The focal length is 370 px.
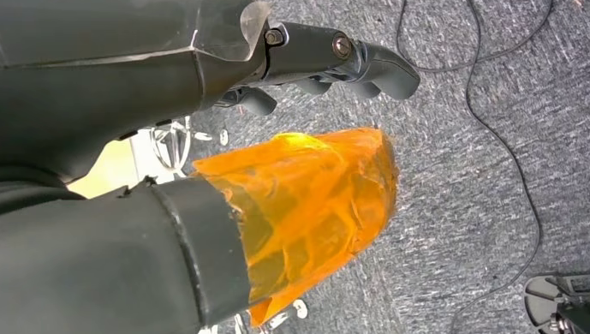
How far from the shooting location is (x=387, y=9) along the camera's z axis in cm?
69.9

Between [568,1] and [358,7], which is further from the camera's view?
[358,7]

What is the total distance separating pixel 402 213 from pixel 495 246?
0.582ft

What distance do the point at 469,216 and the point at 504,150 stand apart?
0.125 m

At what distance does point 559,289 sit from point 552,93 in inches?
11.20

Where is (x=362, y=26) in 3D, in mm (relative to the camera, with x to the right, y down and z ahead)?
(137, -282, 744)

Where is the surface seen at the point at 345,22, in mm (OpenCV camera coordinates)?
(106, -299, 774)

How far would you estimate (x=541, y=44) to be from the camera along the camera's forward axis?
1.691 feet

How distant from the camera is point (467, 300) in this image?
62.2 cm

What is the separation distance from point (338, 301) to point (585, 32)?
0.684 metres

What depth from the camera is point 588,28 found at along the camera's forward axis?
472mm

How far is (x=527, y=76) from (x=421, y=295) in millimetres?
427

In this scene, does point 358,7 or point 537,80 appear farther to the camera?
point 358,7

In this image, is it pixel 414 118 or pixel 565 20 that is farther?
pixel 414 118

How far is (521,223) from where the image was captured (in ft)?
1.797

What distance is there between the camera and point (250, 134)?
40.74 inches

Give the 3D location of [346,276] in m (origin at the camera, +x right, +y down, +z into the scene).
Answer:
(0.117, 0.248, 0.822)

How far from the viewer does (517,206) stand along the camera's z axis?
552 mm

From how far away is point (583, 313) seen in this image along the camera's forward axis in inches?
16.48

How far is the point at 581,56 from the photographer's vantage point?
47.9 cm

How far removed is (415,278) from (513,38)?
45.0 centimetres
